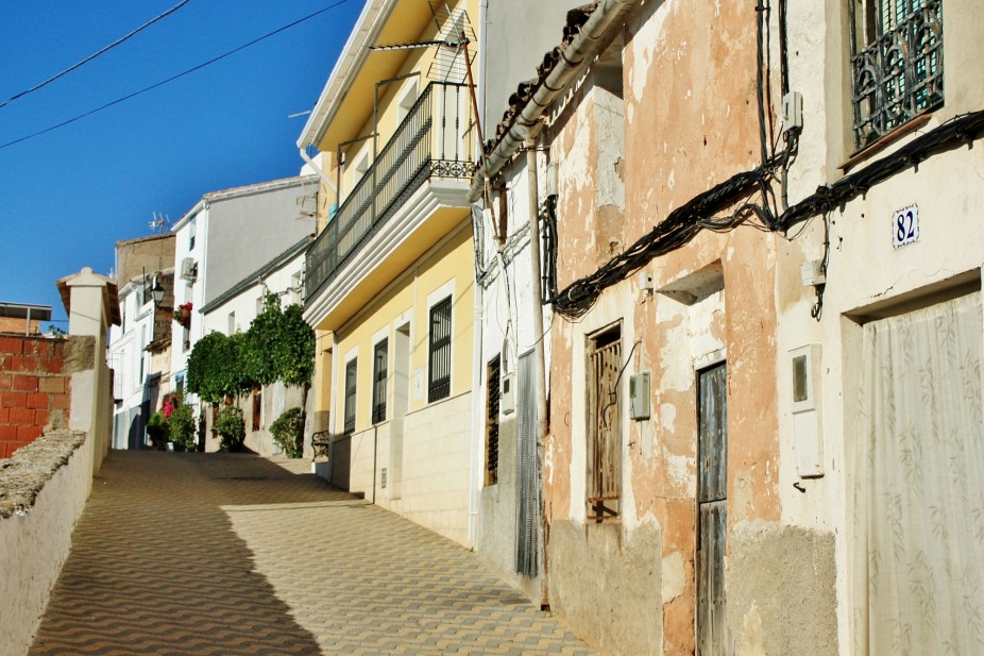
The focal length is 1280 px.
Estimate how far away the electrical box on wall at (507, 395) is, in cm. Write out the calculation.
Edges: (509, 372), (507, 414)
Physical size ≈ 41.1 cm
Size in pixels = √((509 − 507)² + (414 − 372)²) = 42 px
Depth = focal length × physical size ÷ size in pixels = 1280 × 41.1 ÷ 42 = 1252.6 cm
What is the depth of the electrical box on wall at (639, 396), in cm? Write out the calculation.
Edges: (639, 372), (639, 420)
Physical size ≈ 34.0 cm
Size in pixels = 420 − 372 = 48 px
Depth = focal length × physical size ÷ size in pixels = 1280 × 34.0 ÷ 48 = 906.7 cm
